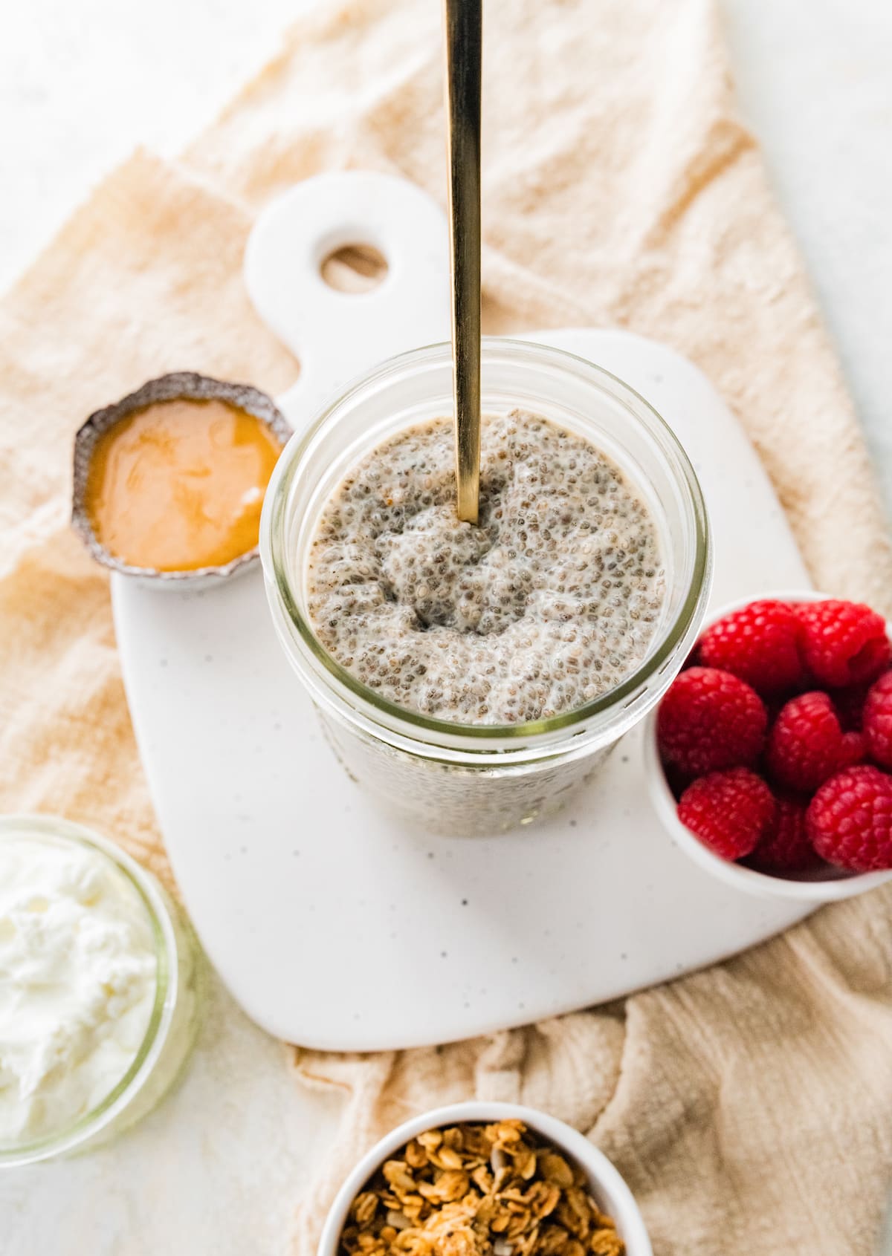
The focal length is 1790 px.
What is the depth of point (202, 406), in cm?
43.8
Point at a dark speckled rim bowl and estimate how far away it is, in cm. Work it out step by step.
Location: (147, 398)
Edges: (112, 569), (210, 378)
Size in the image = sqrt((210 - 112)^2 + (569 - 378)^2) = 215 px
Physical size: about 5.2 cm
Distance from the camera = focal length * physical size / size in the image = 1790 * 5.2 / 215 = 43.3 cm
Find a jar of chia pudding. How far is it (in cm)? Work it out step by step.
Location: (490, 596)
Edges: (426, 829), (539, 347)
Size in the image = sqrt((539 - 426)^2 + (829 - 347)^2) = 495 px
Physical size: about 9.7 cm
Distance from the camera = focal length * physical size / size in the image = 1790 * 9.7 / 495 = 35.1 cm
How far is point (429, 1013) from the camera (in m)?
0.406
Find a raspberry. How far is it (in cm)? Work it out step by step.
Location: (710, 723)
Edges: (657, 727), (766, 717)
Size in the image = sqrt((766 - 657)^2 + (727 - 717)^2) = 109 px
Physical size: about 2.4 cm
Distance from the camera = focal length * physical size / size in the image = 1790 * 2.4 / 109 = 39.4 cm
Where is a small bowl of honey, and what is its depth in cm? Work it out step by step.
Location: (178, 479)
Edges: (102, 561), (255, 388)
Size in the image = sqrt((255 - 102)^2 + (561 - 388)^2) = 231 px
Physical size: about 5.6 cm
Distance from the camera = focal length * physical size / size in the image = 1790 * 5.6 / 231 = 43.4 cm
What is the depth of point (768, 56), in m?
0.516
